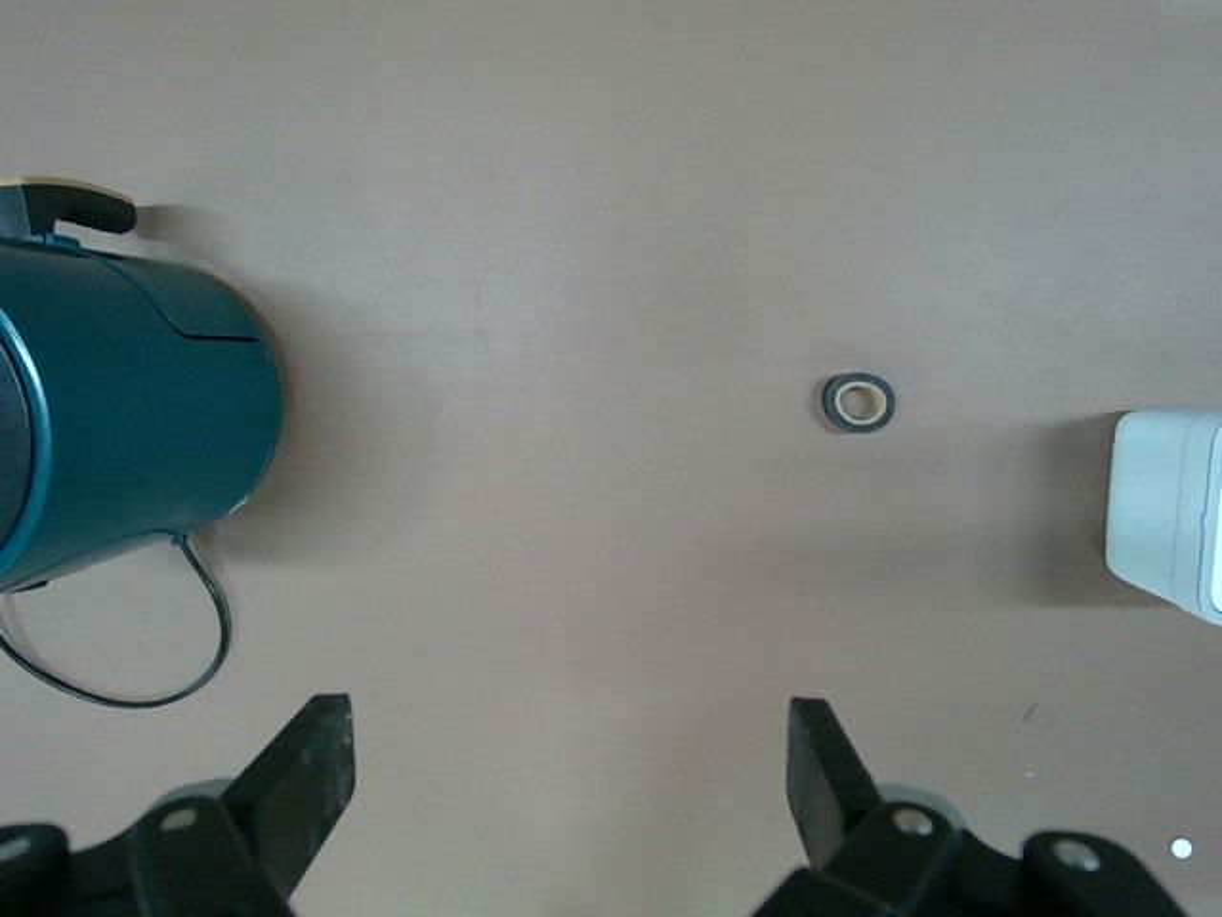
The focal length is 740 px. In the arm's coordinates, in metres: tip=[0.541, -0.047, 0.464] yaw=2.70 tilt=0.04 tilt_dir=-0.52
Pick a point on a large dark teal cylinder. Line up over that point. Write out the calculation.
Large dark teal cylinder: pixel (113, 421)
Spot straight below the gripper: (627, 493)
Gap right in the image ≈ -0.292 m
Gap up in the image ≈ 0.071 m
Image right, in the arm's axes = (cos(yaw), sin(yaw)) = (cos(2.70), sin(2.70)) = (-0.904, 0.427)
Image up, in the arm's axes = (-sin(yaw), cos(yaw)) = (-0.427, -0.904)
Move = gap right × image right + gap up × image up = -0.292 × (-0.904, 0.427) + 0.071 × (-0.427, -0.904) = (0.234, -0.189) m
New position = tip + move = (0.541, -0.047) + (0.234, -0.189) = (0.775, -0.236) m
Distance to move = √(0.234² + (-0.189)²) = 0.301 m
Already lined up (within 0.02 m)? 0.301 ≥ 0.02, so no
